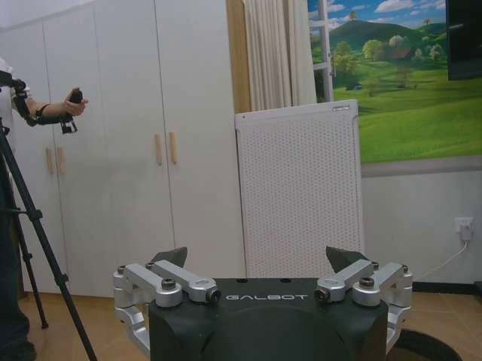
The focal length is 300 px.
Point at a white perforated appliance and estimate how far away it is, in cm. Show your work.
Position in the image: (300, 192)
Edge pixels: (241, 195), (361, 186)
Apparent size = √((361 − 241)² + (195 − 186)²) = 120 px
Physical size ≈ 53.9 cm
Distance = focal length × physical size / apparent size = 300 × 53.9 / 120 = 134.8 cm
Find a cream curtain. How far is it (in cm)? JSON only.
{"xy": [276, 56], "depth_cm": 168.7}
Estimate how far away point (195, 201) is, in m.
1.538
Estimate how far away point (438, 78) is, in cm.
159.6
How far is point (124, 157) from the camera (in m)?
1.641
